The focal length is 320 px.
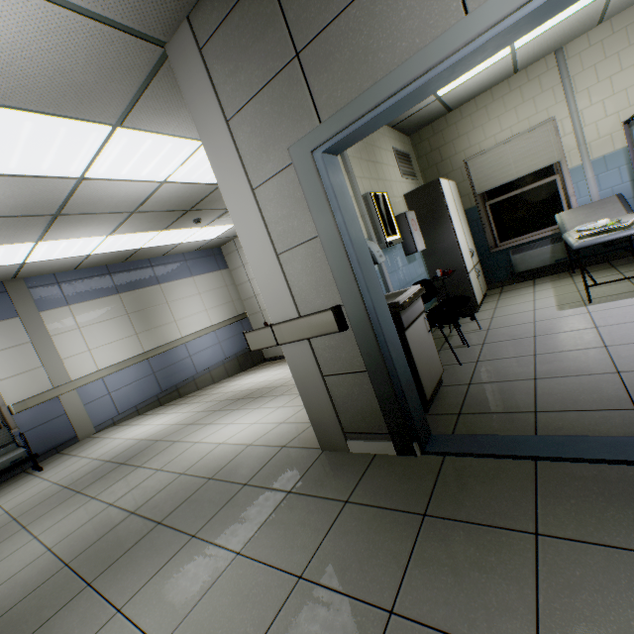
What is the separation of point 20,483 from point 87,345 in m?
2.66

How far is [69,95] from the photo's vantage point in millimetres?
2389

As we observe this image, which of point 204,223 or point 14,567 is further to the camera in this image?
point 204,223

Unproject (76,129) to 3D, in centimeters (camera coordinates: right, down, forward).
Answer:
(-209, -163, 275)

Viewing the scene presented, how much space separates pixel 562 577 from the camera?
3.92 feet

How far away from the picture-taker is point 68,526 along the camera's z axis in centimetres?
297

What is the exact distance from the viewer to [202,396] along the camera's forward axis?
23.3 feet

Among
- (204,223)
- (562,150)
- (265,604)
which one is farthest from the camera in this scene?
(204,223)

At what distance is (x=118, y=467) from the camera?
4027 mm

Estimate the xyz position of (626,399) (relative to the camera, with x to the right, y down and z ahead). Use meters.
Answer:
(1.92, 0.51, 1.97)

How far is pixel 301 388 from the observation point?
258cm

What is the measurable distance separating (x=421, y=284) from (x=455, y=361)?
4.09 ft

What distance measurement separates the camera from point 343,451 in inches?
99.7

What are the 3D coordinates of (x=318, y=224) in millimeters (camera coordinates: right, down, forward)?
(10, -596, 2039)

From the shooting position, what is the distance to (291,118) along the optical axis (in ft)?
6.40

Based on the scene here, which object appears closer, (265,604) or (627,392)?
(265,604)

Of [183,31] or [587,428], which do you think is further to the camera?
[183,31]

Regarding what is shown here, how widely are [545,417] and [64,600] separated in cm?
332

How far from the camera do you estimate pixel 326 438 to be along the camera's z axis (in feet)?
8.50

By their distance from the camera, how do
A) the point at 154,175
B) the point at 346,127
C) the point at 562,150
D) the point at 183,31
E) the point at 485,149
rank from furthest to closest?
the point at 485,149 > the point at 562,150 > the point at 154,175 > the point at 183,31 > the point at 346,127

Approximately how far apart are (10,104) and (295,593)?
11.9 feet

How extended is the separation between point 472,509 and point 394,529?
406 millimetres

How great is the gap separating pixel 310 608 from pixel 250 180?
2.47 metres
